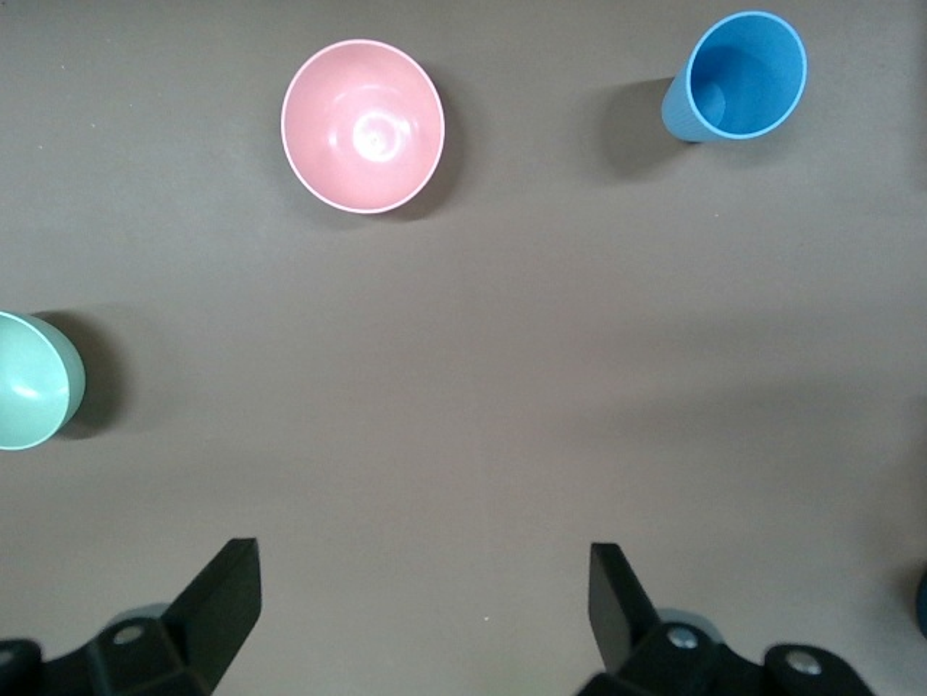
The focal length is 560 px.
| sideways move to the pink bowl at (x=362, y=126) | left: 79 mm |
| jaw tips to the pink bowl forward along the tool axis | 363 mm |
